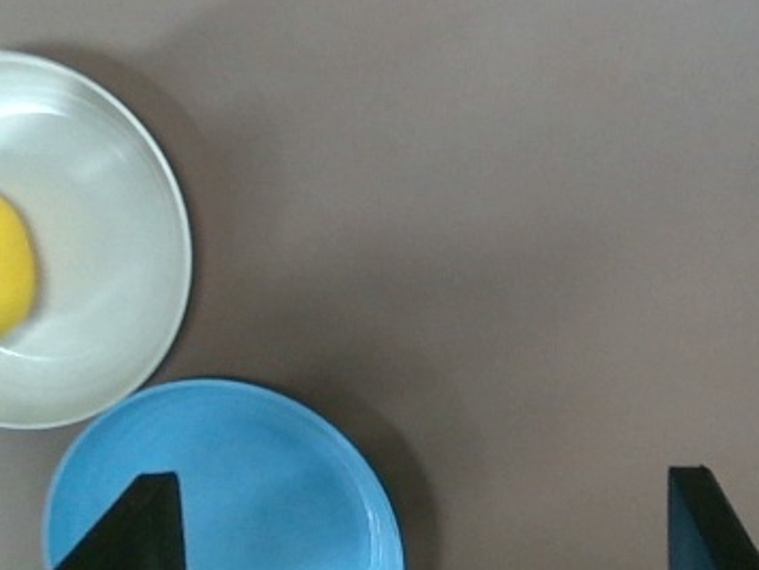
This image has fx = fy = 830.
- Along the image's horizontal axis, which side of the blue plate at (252, 507) do the jaws fall on?
- Right.
- Can you confirm whether the gripper is to the right of the beige plate at (118, 285)?
- Yes.
- To place the beige plate at (118, 285) at the blue plate at (252, 507), would a person move it down or up in the picture?
- Down.
